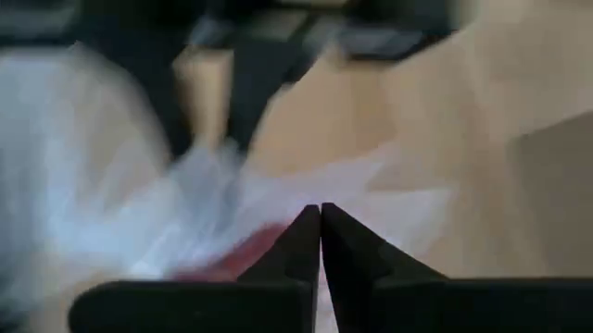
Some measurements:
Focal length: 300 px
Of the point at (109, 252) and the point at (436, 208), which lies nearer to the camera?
point at (109, 252)
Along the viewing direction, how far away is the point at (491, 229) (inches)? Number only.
12.1
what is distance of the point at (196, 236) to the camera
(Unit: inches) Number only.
10.0
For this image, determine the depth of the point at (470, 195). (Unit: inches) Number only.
12.3
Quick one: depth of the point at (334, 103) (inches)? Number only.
12.1
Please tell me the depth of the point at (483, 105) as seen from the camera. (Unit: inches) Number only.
13.5
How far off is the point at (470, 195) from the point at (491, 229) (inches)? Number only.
1.6
